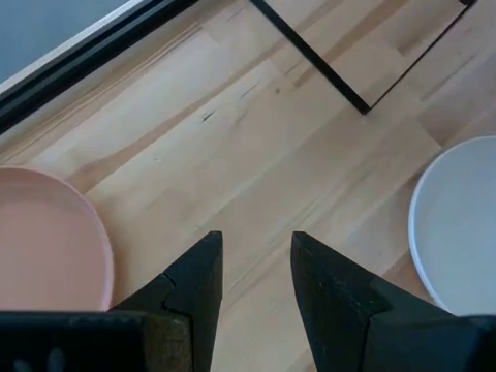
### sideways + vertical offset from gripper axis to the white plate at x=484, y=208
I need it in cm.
right: 22.4, down: 6.6

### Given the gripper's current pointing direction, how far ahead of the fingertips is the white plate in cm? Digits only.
18.7

